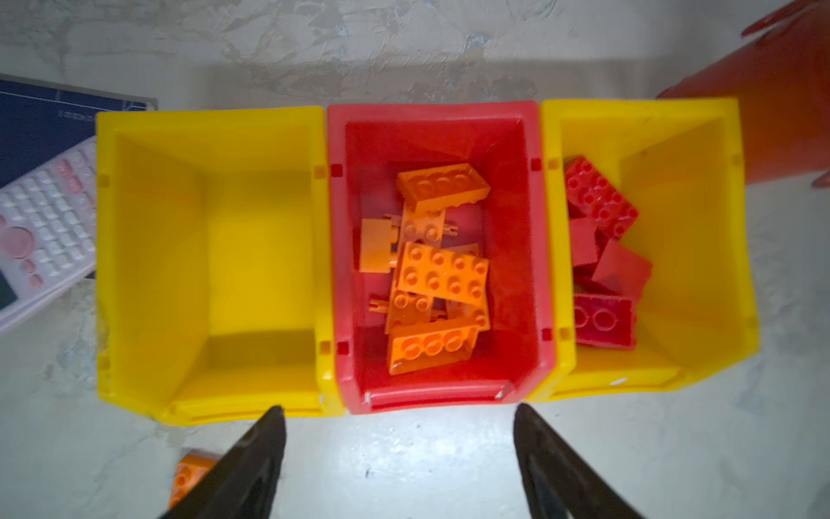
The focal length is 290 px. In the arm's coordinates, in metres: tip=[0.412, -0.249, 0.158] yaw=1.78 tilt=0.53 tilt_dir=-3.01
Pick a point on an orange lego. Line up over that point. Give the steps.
Orange lego: pixel (448, 186)
Going straight down, the gripper lands at: (389, 343)
Error right in the picture ~ 0.042 m
Error up in the picture ~ 0.102 m
Picture right, in the arm's axes = (cos(yaw), sin(yaw)) = (cos(1.78), sin(1.78)) = (-0.208, 0.978)
Picture up, in the arm's axes = (-sin(yaw), cos(yaw)) = (-0.978, -0.208)
Move = error right * picture right + error up * picture up = 0.042 * (-0.208, 0.978) + 0.102 * (-0.978, -0.208) = (-0.108, 0.020) m
Goal = tip + move = (0.412, -0.249) + (-0.108, 0.020) = (0.304, -0.229) m
Length of the move = sqrt((-0.108)**2 + 0.020**2) = 0.110 m
Lined up before the move (within 0.02 m)? 0.110 >= 0.02, so no
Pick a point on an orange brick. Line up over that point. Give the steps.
Orange brick: pixel (436, 273)
Going straight down, the gripper lands at: (389, 343)
Error right in the picture ~ 0.033 m
Error up in the picture ~ 0.043 m
Picture right, in the arm's axes = (cos(yaw), sin(yaw)) = (cos(1.78), sin(1.78)) = (-0.208, 0.978)
Picture up, in the arm's axes = (-sin(yaw), cos(yaw)) = (-0.978, -0.208)
Move = error right * picture right + error up * picture up = 0.033 * (-0.208, 0.978) + 0.043 * (-0.978, -0.208) = (-0.049, 0.023) m
Goal = tip + move = (0.412, -0.249) + (-0.049, 0.023) = (0.363, -0.226) m
Length of the move = sqrt((-0.049)**2 + 0.023**2) = 0.054 m
Lined up before the move (within 0.02 m)? 0.054 >= 0.02, so no
